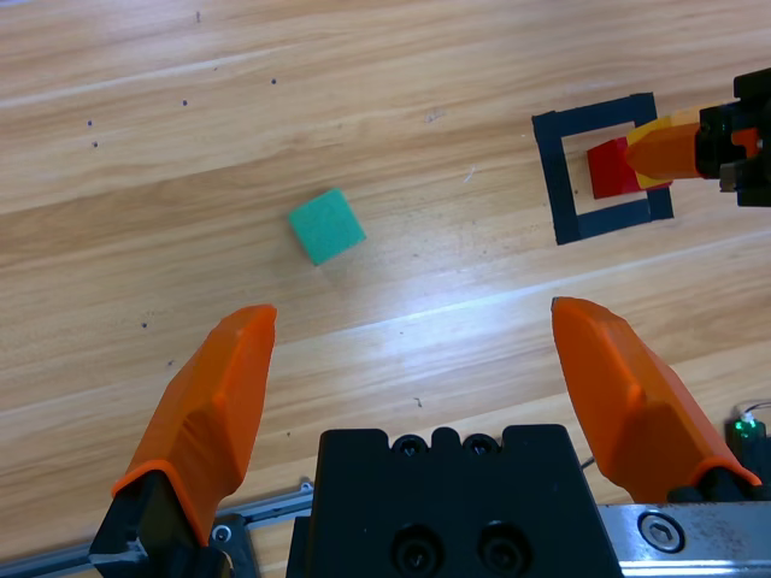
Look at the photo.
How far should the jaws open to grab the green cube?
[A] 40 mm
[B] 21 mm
[A] 40 mm
